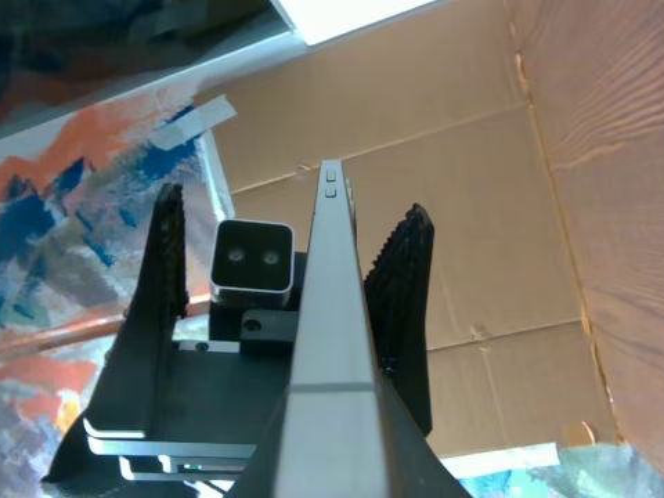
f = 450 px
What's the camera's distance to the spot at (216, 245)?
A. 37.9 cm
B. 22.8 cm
B. 22.8 cm
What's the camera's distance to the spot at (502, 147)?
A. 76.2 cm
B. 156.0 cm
A. 76.2 cm
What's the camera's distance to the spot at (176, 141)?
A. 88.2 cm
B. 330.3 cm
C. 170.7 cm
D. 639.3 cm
A. 88.2 cm
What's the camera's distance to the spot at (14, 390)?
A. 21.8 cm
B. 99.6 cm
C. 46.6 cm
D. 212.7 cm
B. 99.6 cm
